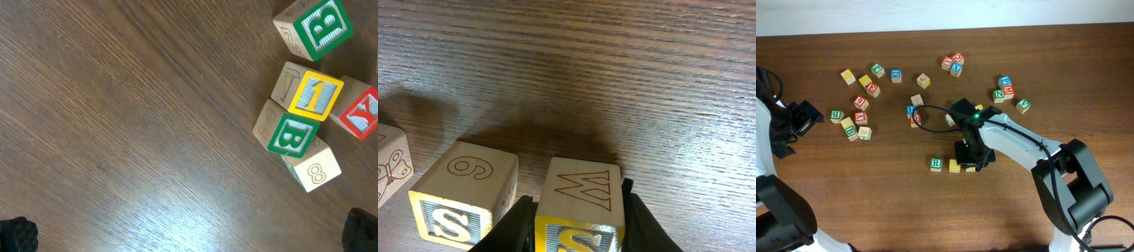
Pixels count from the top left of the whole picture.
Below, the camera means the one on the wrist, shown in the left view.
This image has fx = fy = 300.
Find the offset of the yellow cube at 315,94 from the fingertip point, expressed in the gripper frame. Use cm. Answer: 9.0 right / 0.8 up / 11.3 forward
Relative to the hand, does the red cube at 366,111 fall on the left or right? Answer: right
